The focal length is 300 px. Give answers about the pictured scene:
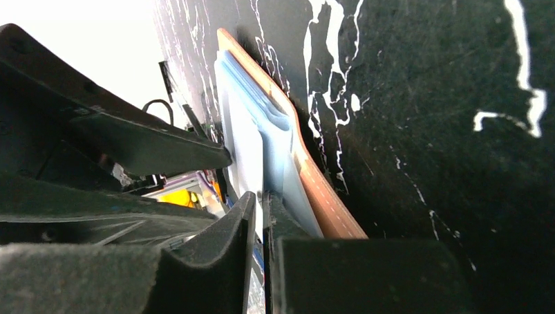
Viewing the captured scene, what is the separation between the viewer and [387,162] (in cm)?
7.8

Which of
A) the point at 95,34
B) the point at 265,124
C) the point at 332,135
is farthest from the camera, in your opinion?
the point at 95,34

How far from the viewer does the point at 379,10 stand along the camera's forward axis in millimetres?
66

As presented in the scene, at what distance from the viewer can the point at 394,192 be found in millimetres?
79

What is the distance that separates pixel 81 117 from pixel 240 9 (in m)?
0.097

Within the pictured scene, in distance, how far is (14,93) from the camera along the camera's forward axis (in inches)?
5.46

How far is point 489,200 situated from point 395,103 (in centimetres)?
2.8

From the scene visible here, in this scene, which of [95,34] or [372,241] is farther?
[95,34]

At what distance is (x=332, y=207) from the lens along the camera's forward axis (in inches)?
3.94

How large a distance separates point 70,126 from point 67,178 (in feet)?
0.090

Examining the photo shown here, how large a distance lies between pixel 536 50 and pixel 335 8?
49 mm

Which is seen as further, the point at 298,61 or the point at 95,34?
the point at 95,34

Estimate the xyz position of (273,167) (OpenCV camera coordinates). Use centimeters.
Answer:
(-0.2, 0.5, 13.4)

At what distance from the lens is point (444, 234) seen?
6.8cm

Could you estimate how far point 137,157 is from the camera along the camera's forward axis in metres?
0.175

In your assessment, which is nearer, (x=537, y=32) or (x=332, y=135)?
(x=537, y=32)

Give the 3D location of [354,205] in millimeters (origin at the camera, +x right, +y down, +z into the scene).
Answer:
(26, 16, 100)

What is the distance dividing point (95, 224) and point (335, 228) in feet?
0.381

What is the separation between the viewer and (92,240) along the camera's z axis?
143 millimetres

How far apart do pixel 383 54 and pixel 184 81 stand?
38.5cm

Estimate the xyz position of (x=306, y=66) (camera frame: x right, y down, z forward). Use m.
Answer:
(0.010, -0.030, 0.101)

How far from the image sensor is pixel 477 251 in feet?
0.199

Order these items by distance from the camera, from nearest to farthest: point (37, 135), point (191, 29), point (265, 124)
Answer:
point (265, 124) < point (37, 135) < point (191, 29)
